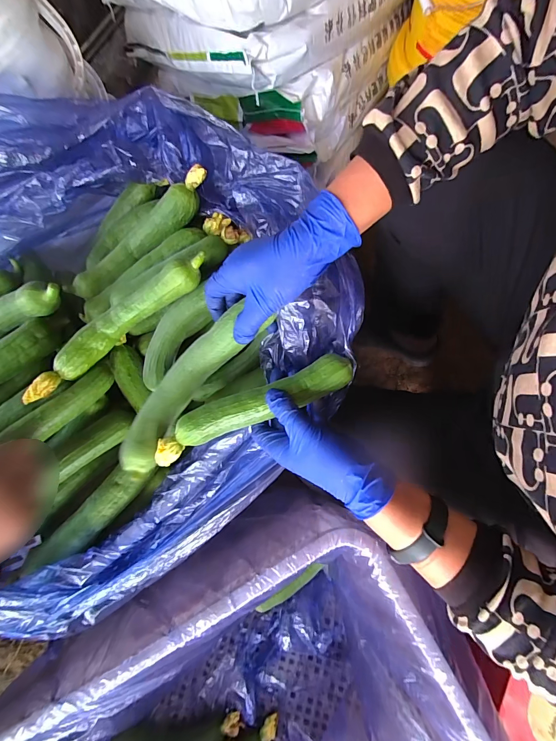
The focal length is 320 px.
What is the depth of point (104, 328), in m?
0.36
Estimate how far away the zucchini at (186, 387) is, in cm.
35.2
